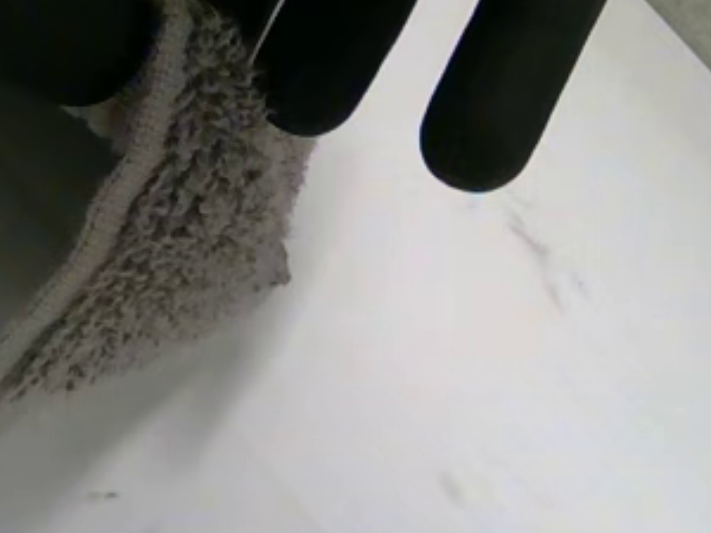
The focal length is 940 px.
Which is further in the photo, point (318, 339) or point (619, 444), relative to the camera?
point (619, 444)

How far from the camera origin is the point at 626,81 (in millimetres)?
499

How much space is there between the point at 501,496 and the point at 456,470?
0.049ft

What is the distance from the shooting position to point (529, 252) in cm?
31.9

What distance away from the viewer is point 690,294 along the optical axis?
396mm

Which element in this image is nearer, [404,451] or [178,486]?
[178,486]

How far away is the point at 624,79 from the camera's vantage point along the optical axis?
0.50 m

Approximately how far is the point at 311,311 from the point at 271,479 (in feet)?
0.15

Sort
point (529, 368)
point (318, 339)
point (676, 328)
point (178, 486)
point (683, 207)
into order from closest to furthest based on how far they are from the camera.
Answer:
point (178, 486) → point (318, 339) → point (529, 368) → point (676, 328) → point (683, 207)

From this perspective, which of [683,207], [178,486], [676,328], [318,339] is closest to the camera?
[178,486]

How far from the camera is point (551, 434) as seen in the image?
0.27 m

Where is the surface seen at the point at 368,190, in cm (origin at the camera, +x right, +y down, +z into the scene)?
(0.3, -2.2, 27.2)

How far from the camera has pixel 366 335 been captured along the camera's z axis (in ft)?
0.78

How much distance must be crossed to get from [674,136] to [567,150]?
137 mm

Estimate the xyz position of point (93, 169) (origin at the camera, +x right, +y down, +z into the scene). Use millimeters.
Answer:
(-57, -21, 199)

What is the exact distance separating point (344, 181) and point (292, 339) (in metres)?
0.06

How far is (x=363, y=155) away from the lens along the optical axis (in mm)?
279

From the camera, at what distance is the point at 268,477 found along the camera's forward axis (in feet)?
0.63

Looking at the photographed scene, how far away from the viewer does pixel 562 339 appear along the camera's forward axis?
1.001 ft

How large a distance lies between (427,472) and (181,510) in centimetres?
7.3

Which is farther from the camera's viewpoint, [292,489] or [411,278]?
[411,278]

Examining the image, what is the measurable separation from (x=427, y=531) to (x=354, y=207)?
88 millimetres

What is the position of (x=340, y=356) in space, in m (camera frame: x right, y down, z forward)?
(-0.004, 0.021, 0.226)
